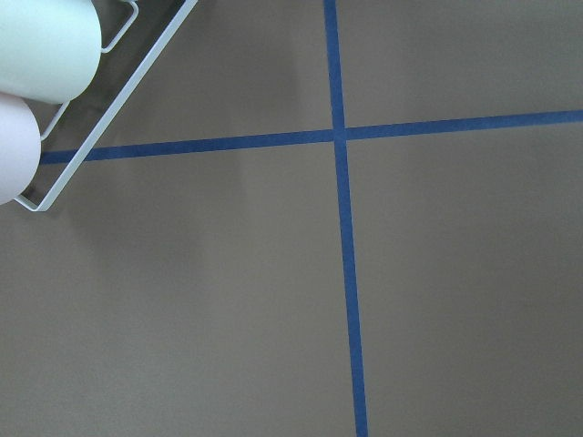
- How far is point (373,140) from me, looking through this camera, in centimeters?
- About 34.4 cm from the camera.
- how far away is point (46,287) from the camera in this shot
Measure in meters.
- Roughly 0.347 m from the viewpoint.
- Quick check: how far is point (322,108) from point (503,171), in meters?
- About 0.156 m apart.
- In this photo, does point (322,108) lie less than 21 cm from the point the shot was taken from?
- No.
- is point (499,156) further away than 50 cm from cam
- No.
